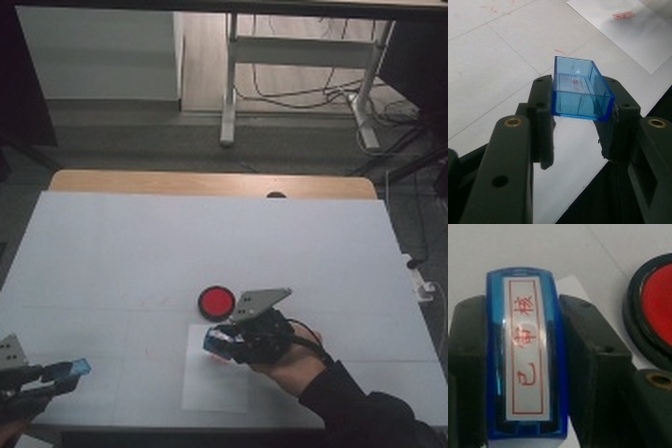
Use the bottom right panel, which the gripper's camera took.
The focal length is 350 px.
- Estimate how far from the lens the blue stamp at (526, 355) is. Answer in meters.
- approx. 0.084 m
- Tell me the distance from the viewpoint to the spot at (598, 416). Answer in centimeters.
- approx. 8.1 cm
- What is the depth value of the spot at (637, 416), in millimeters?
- approx. 71 mm
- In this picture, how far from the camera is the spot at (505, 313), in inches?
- approx. 3.4 in
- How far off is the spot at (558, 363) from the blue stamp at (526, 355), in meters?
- approx. 0.008 m
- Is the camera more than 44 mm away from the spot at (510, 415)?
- yes
